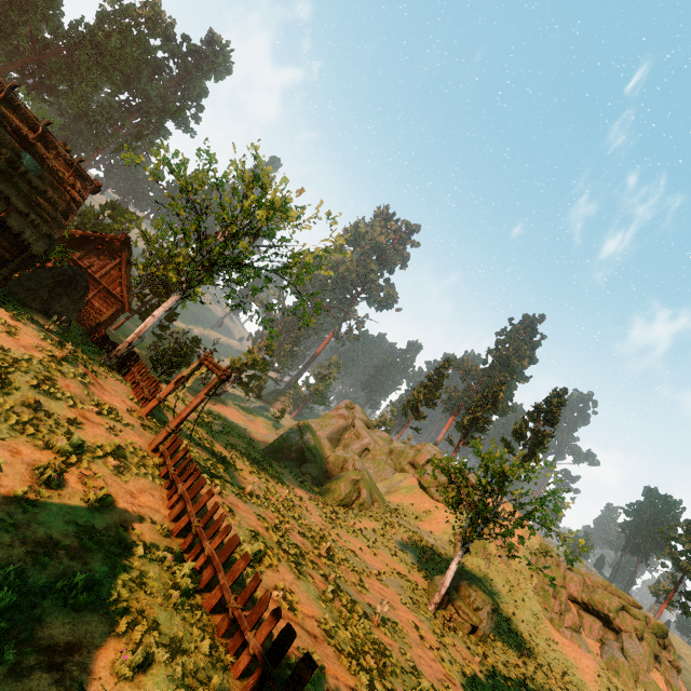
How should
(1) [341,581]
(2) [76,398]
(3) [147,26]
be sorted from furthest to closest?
1. (3) [147,26]
2. (1) [341,581]
3. (2) [76,398]

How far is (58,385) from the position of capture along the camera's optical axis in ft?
37.8

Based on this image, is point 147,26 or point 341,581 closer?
point 341,581

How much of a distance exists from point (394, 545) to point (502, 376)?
50.4m

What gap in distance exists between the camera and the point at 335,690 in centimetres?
752

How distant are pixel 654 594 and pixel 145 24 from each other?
142 meters

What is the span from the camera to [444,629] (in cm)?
1734

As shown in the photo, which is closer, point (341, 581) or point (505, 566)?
point (341, 581)

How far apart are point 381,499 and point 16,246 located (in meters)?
33.4

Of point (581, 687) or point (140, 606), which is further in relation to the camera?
point (581, 687)

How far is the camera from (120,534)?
755 cm

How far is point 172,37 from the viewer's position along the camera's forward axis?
67.2 metres

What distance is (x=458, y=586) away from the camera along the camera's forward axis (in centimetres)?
2011

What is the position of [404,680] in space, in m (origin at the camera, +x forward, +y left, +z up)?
(10.16, -1.73, -9.85)

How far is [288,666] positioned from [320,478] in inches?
1064

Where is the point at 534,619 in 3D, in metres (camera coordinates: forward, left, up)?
(26.55, -14.56, -21.03)

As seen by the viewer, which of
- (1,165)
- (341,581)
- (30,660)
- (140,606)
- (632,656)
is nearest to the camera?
(30,660)

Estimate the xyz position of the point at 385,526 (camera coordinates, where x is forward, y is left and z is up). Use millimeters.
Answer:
(28547, -3345, -14943)

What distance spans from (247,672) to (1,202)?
66.6ft

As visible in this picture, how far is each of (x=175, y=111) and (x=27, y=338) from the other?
244ft

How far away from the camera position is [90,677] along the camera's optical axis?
478cm

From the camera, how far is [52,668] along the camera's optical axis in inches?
185

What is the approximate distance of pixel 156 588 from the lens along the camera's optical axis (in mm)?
6598
